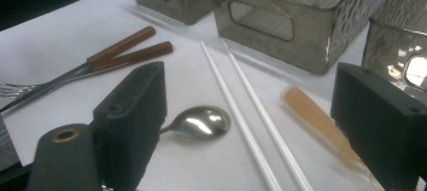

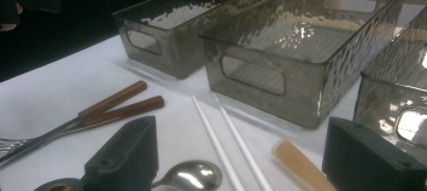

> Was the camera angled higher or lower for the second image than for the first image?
higher
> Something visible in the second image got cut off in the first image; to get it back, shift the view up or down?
up
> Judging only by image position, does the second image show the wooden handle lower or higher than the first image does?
lower
